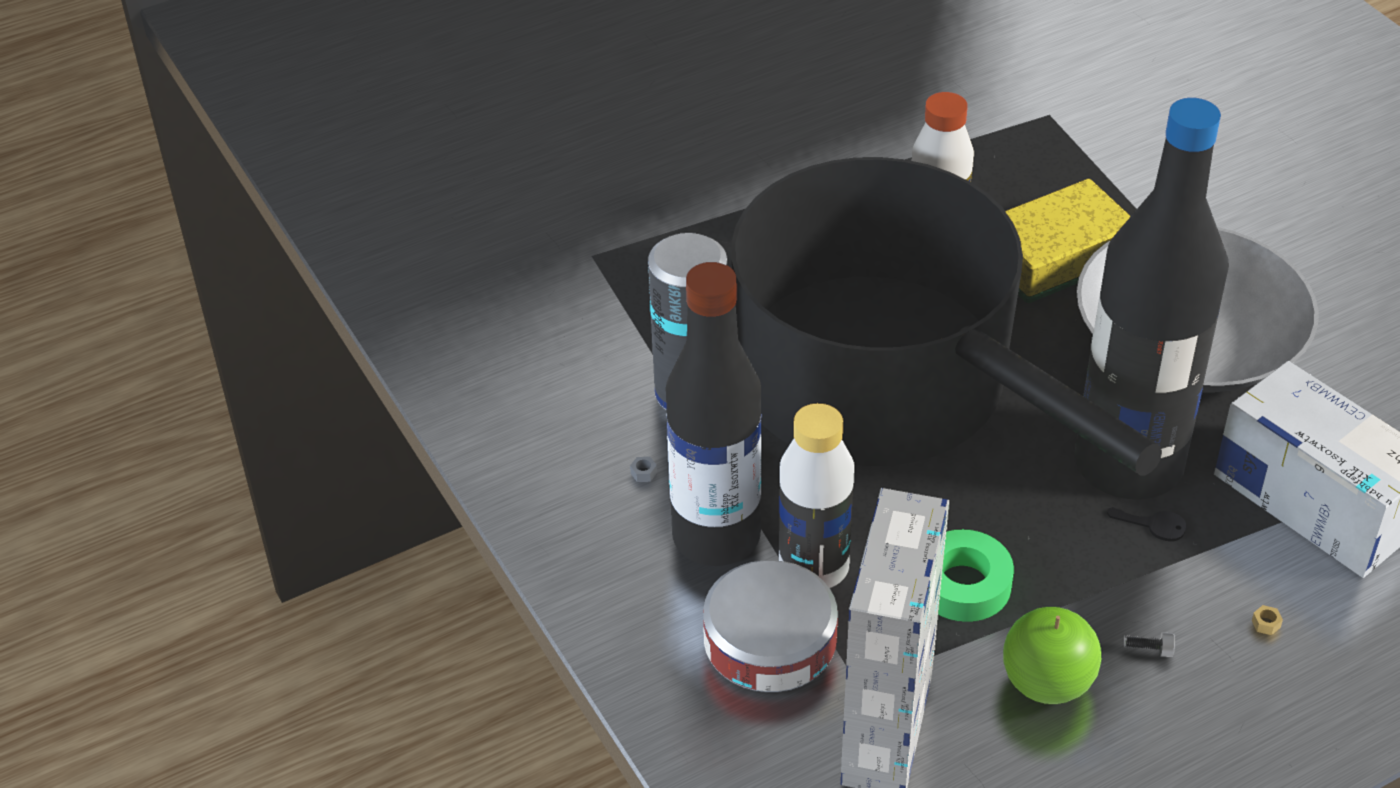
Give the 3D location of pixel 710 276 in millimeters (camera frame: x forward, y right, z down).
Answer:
(1239, 6, -70)

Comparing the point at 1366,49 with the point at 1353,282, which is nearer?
the point at 1353,282

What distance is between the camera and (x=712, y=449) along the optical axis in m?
1.300

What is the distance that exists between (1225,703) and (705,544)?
34.5 centimetres

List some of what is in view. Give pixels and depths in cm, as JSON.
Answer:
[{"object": "sponge", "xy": [1063, 236], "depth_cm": 155.0}, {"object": "box", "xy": [892, 639], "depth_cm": 114.6}]

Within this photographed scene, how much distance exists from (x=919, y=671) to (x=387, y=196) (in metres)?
0.678

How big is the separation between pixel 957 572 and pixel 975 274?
0.252m

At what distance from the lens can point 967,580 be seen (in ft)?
4.489

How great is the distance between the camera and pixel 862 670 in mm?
1173

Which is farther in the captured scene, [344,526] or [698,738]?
[344,526]

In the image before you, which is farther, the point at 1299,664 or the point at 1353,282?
the point at 1353,282

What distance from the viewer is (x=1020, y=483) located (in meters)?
1.427

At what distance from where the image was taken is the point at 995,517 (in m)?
1.406

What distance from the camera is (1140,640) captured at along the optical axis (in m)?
1.318

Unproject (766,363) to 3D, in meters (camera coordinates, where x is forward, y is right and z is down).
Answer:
(1.419, 0.045, -0.021)

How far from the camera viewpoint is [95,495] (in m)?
2.557

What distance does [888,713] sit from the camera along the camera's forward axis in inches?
47.04

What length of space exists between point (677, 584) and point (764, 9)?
0.652 meters
